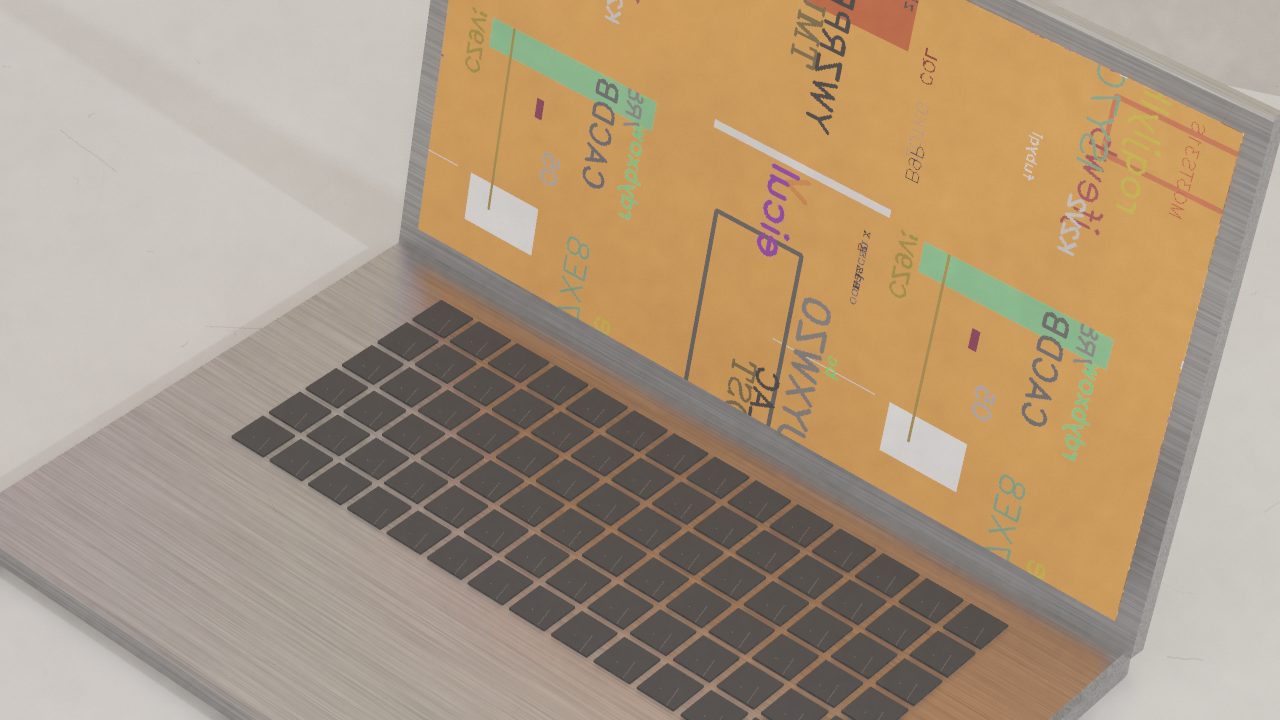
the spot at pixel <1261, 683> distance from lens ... 1.29 m.
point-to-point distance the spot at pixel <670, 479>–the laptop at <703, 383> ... 0.05 m.
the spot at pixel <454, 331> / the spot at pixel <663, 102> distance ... 0.13 m.
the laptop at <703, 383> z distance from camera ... 1.37 m.
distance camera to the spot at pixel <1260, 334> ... 1.44 m.
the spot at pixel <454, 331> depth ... 1.40 m.
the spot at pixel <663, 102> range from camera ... 1.33 m.
